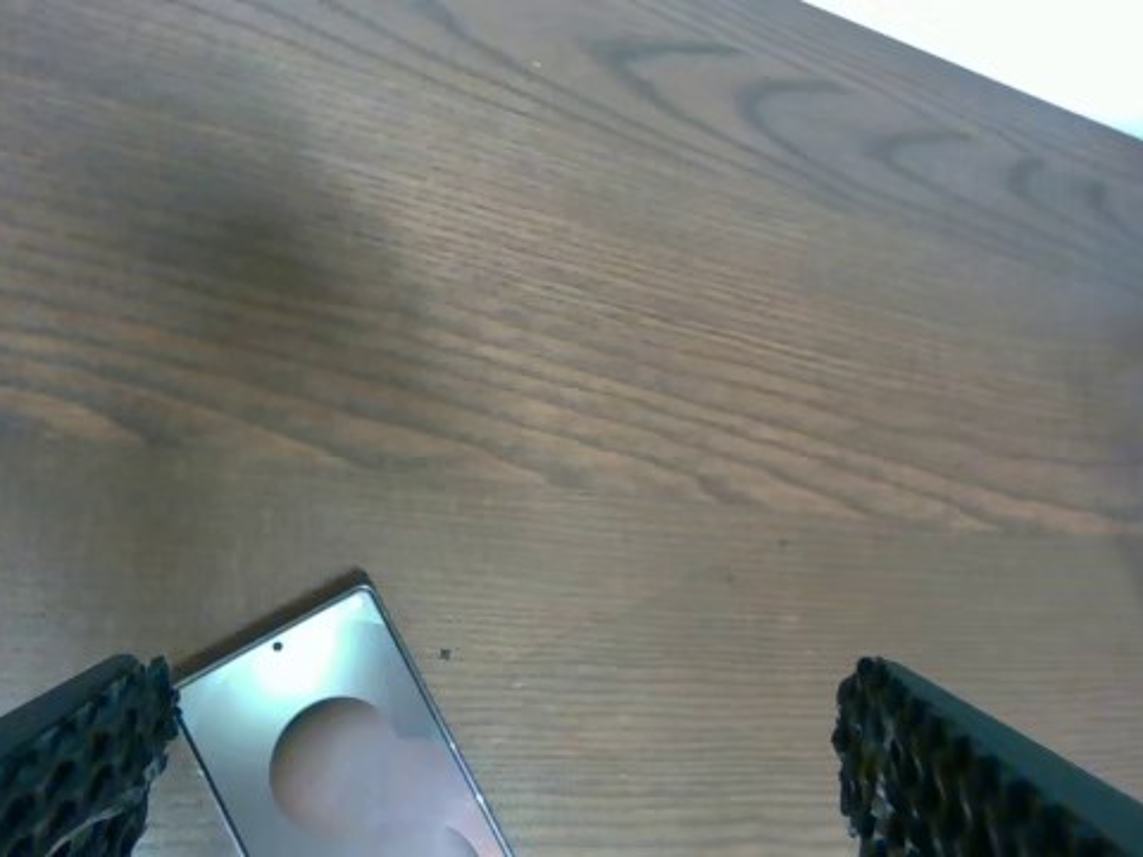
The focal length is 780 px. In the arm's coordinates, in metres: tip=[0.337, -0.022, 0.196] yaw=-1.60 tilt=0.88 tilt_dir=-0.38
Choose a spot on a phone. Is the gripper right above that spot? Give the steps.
Phone: pixel (341, 782)
Going straight down, the gripper lands at: (282, 704)
Error right in the image: about 0.023 m
Error up in the image: about -0.025 m
Image right, in the arm's axes = (cos(yaw), sin(yaw)) = (cos(-1.60), sin(-1.60)) = (-0.029, -1.000)
Image up, in the arm's axes = (-sin(yaw), cos(yaw)) = (1.000, -0.029)
Move = error right * image right + error up * image up = 0.023 * (-0.029, -1.000) + (-0.025) * (1.000, -0.029) = (-0.026, -0.022) m
Goal = tip + move = (0.337, -0.022) + (-0.026, -0.022) = (0.311, -0.044) m
Distance to move = sqrt((-0.026)^2 + (-0.022)^2) = 0.034 m
Lined up (within 0.02 m)? 0.034 >= 0.02, so no
